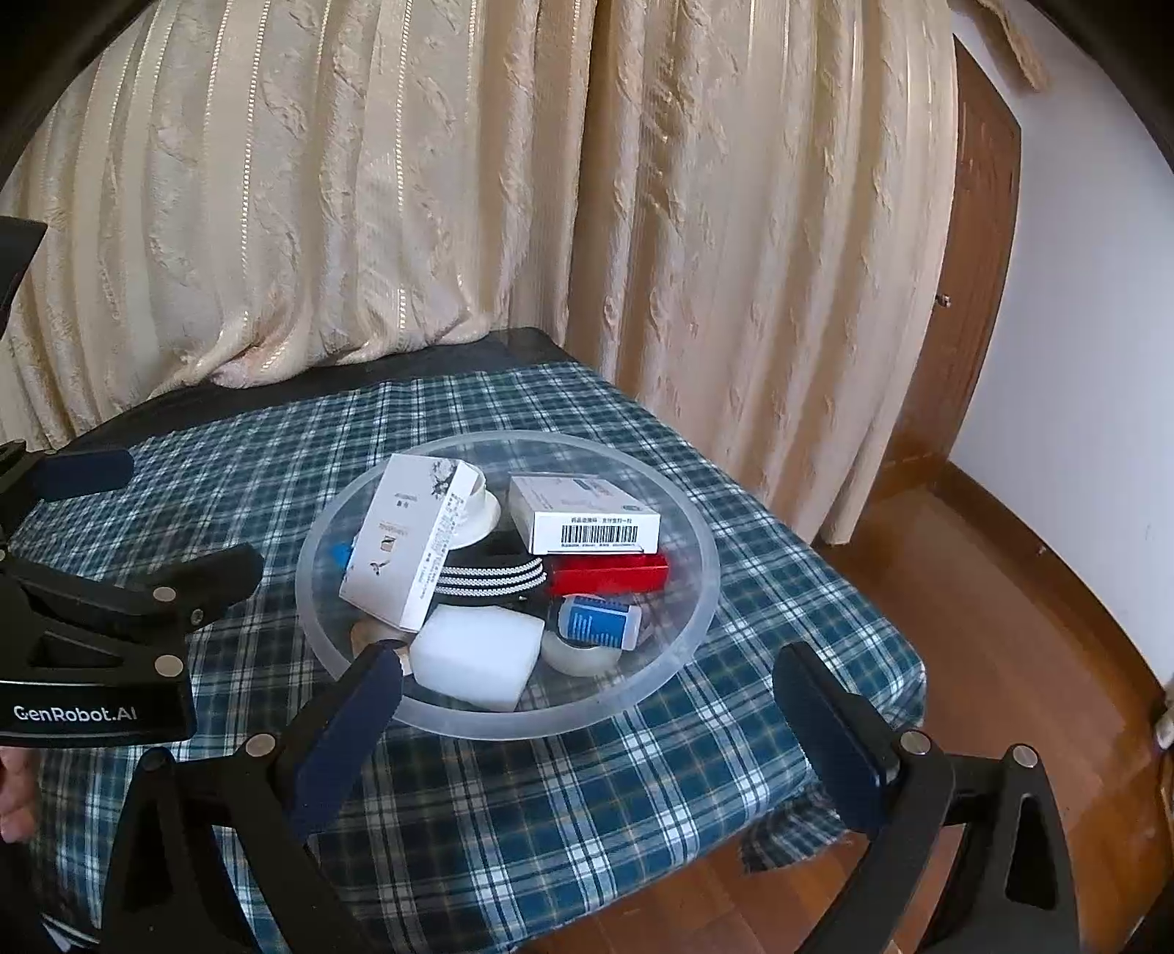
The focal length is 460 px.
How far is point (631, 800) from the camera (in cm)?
15.4
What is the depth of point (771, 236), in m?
0.665
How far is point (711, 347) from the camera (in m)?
0.807
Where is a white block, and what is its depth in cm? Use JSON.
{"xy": [478, 657], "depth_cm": 17.9}
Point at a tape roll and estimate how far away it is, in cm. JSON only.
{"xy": [580, 657], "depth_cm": 19.4}
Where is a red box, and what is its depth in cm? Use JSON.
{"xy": [610, 573], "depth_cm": 22.3}
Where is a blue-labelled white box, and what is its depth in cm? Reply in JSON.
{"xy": [599, 621], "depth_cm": 19.2}
